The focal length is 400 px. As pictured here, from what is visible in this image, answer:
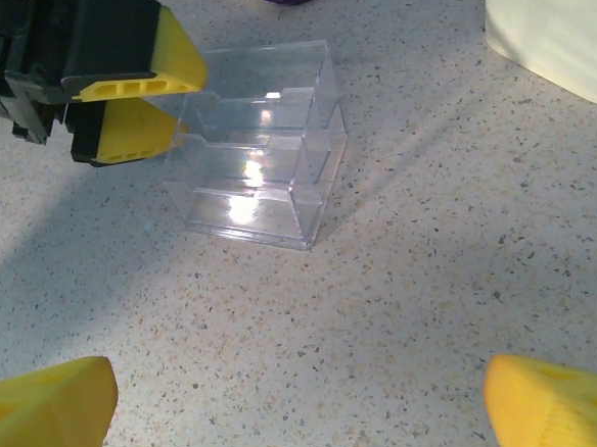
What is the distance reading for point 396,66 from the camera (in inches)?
11.94

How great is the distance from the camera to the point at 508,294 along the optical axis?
8.10 inches

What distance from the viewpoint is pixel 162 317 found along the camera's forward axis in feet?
0.90

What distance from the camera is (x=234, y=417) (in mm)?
226

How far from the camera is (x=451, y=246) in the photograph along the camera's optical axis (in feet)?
0.74

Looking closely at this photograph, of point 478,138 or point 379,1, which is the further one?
point 379,1

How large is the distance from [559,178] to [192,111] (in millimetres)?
251

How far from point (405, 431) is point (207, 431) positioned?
0.11 metres

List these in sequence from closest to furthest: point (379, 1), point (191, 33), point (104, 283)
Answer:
1. point (104, 283)
2. point (379, 1)
3. point (191, 33)

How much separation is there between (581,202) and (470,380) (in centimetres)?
11.2

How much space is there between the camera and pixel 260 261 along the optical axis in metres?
0.27

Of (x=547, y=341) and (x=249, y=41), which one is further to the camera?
(x=249, y=41)

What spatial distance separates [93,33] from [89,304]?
21.2cm

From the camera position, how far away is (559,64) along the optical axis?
236 mm

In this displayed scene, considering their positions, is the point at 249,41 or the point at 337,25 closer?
the point at 337,25

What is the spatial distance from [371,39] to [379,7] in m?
0.04

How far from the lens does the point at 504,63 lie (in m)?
0.27

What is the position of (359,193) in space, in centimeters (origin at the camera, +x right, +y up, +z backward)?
(4.0, 2.0, -26.5)

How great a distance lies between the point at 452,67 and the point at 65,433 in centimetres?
30.0

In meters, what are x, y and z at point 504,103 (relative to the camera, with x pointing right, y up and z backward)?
(0.131, 0.077, -0.256)

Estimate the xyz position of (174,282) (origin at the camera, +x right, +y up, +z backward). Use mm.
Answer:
(-89, -42, -286)

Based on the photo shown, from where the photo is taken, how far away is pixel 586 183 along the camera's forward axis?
0.22 m

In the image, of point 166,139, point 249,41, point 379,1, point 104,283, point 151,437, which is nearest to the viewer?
point 151,437
